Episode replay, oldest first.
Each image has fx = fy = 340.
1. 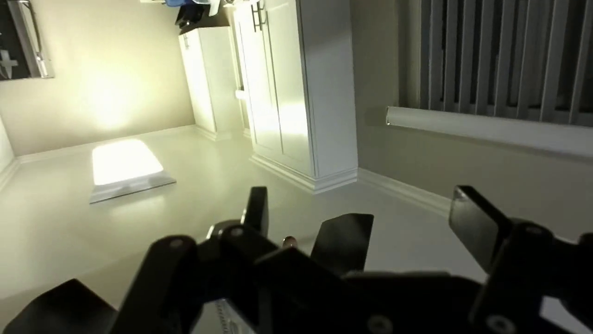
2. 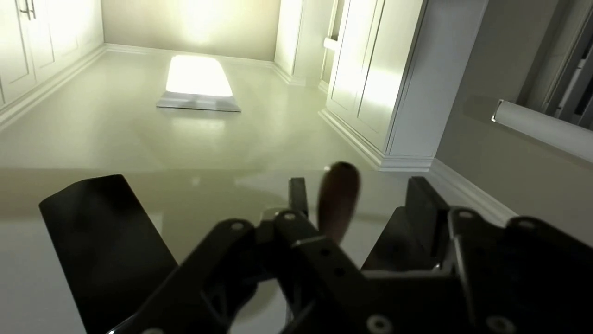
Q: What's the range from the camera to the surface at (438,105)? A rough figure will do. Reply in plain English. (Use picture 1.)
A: That's 1.6 m.
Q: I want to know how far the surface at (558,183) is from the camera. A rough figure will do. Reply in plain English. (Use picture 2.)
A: Its depth is about 1.3 m.
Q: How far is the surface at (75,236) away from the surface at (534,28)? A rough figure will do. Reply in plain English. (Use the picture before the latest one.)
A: About 2.2 m.
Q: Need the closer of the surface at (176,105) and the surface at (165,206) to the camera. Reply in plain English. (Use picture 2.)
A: The surface at (165,206) is closer to the camera.
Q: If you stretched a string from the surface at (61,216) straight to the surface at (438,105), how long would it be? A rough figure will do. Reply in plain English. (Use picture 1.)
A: 2.2 m or so.
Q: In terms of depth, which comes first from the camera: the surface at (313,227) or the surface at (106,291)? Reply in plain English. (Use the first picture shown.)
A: Looks like the surface at (106,291).
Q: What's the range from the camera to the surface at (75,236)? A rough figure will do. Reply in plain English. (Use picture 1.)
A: The camera is 1.7 m from the surface at (75,236).
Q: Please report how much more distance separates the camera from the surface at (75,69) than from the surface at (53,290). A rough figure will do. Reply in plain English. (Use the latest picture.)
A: Estimated 1.9 m.
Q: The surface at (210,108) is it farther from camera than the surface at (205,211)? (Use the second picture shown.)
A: yep
